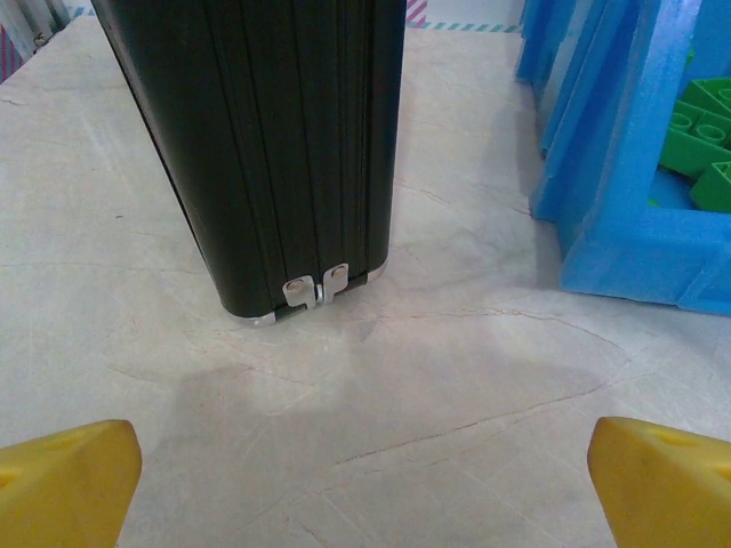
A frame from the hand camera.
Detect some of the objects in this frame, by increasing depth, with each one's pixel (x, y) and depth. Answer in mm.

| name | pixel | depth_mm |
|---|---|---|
| black case | [272, 125] | 107 |
| blue plastic bin | [607, 77] | 159 |
| green toy brick | [712, 192] | 207 |
| green toy brick | [697, 138] | 214 |

